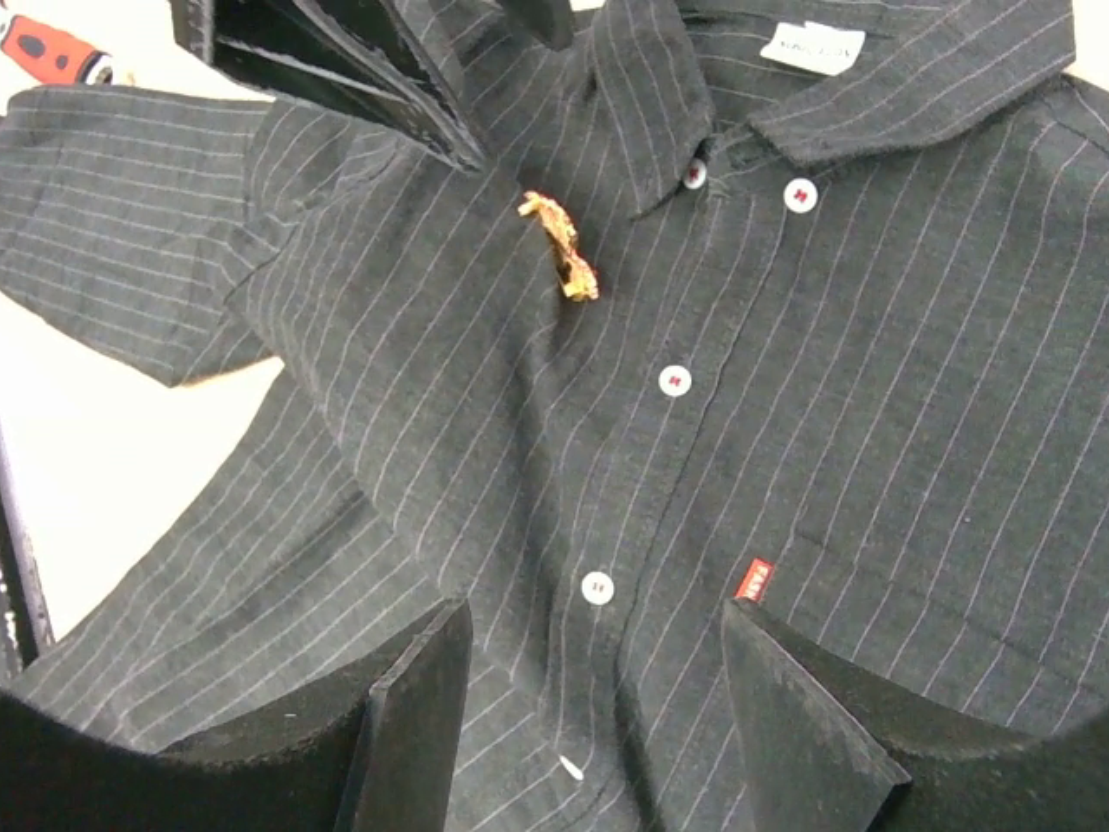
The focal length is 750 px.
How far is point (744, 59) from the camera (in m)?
0.29
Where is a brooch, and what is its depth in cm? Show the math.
Location: (576, 273)
Endpoints: (531, 191), (591, 299)
Apparent size = √((591 − 531)² + (299 − 191)²) = 124 px
Actual size ≈ 4.6 cm
Distance from the camera = focal length × actual size / apparent size = 750 × 4.6 / 124 = 27.8 cm
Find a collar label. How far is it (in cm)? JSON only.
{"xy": [817, 47], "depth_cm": 27.8}
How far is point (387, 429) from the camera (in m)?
0.27
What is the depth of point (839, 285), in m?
0.26
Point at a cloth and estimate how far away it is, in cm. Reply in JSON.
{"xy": [990, 359], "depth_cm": 23.3}
